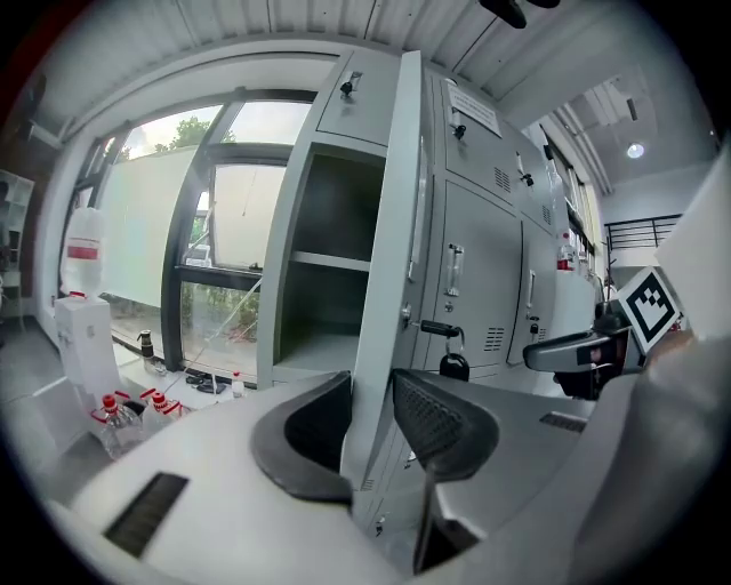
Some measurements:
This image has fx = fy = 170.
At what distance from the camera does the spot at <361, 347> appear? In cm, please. 9.3
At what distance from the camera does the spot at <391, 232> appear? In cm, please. 9.1
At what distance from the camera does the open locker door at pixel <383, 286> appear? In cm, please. 9.2
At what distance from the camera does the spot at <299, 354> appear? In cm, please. 33.1
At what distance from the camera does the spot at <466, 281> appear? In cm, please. 34.6
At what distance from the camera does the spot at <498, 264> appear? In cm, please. 36.9
